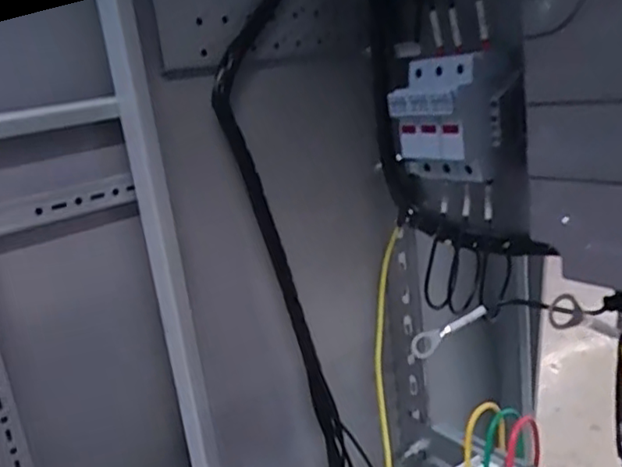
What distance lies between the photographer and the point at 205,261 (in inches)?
18.76

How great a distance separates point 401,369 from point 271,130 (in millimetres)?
251

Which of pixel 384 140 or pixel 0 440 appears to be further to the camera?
pixel 384 140

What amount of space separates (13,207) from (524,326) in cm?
49.3

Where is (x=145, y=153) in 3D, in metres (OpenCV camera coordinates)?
(-0.099, -0.048, 0.371)

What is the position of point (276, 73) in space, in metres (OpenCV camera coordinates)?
(-0.027, -0.125, 0.482)

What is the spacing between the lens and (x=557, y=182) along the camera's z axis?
1.045ft

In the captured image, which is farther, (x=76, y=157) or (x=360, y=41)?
(x=360, y=41)

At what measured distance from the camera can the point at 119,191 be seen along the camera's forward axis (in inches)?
16.54

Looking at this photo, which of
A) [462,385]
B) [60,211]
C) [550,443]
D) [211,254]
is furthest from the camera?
[550,443]

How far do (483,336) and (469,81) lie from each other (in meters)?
0.358

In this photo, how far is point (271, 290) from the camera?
51.4 centimetres

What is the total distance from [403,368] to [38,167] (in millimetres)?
354

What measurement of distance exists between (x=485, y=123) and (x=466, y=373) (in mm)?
367

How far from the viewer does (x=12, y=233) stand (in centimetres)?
39.5

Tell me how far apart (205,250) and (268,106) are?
0.122 m

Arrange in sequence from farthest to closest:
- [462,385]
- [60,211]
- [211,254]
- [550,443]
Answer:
[550,443] > [462,385] > [211,254] > [60,211]

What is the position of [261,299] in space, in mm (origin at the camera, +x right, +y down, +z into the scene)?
(-41, 55, 514)

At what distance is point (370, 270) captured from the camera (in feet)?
1.879

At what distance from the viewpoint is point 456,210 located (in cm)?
43.5

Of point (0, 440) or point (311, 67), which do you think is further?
point (311, 67)

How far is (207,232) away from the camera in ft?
1.489

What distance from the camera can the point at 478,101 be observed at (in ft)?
1.212
